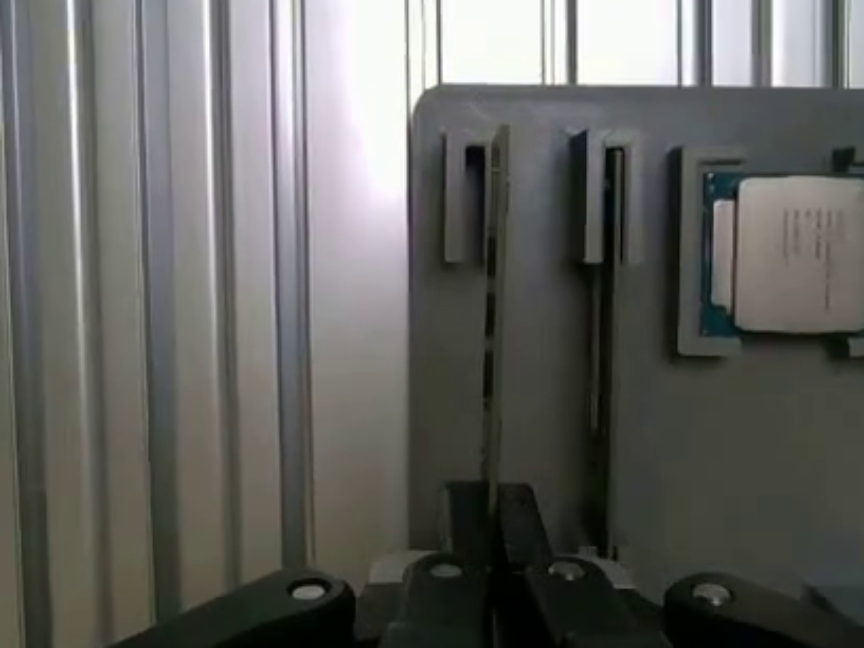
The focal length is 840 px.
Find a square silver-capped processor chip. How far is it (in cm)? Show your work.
Pixel: (803, 227)
Edge pixels: (803, 176), (803, 333)
Apparent size = 333 - 176 = 157 px
True size ≈ 4.2 cm
Depth = focal length · true size / apparent size = 840 · 4.2 / 157 = 22.5 cm
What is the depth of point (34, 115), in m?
0.243
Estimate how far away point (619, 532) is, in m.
0.237
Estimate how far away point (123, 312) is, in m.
0.244
